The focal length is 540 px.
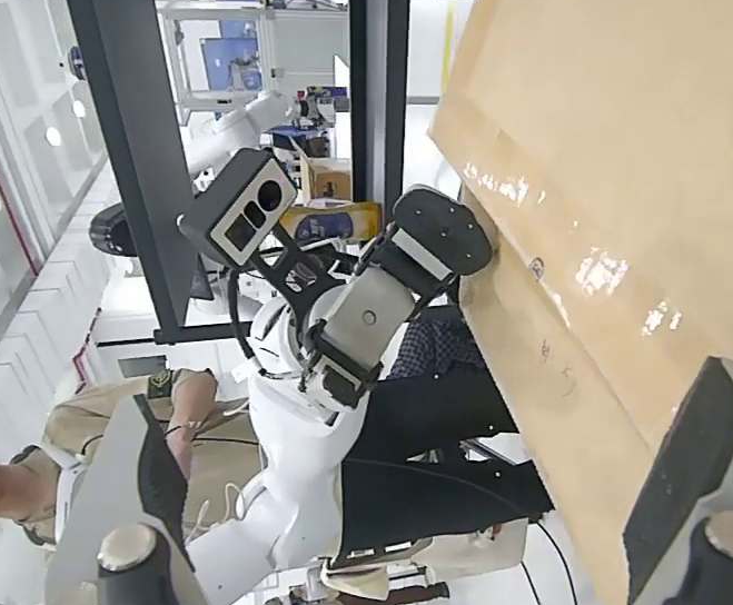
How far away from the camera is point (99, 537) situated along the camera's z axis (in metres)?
0.087

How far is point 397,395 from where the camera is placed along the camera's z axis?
100.6 cm

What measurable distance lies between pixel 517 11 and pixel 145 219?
0.596m

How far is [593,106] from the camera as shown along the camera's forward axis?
173 mm

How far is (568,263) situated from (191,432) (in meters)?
0.923

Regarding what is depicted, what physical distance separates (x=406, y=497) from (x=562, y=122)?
2.737 feet

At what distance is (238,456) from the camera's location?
943mm

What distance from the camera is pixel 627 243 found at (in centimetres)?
15.5

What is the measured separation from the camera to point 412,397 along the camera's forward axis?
1.005m

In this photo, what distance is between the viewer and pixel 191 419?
100.1cm

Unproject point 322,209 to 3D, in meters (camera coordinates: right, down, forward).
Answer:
(-0.073, -0.129, 0.860)

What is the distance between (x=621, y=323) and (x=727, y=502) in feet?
0.316

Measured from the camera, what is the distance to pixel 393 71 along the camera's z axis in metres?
0.654

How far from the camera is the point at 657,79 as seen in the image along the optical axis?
14.3cm

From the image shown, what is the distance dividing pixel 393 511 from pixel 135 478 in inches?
34.73

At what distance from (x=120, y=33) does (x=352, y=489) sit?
2.382 ft

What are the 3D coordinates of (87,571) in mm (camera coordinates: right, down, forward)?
(-43, 41, 83)

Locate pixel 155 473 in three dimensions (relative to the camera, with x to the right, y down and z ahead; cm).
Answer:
(-3.8, 3.2, 10.0)
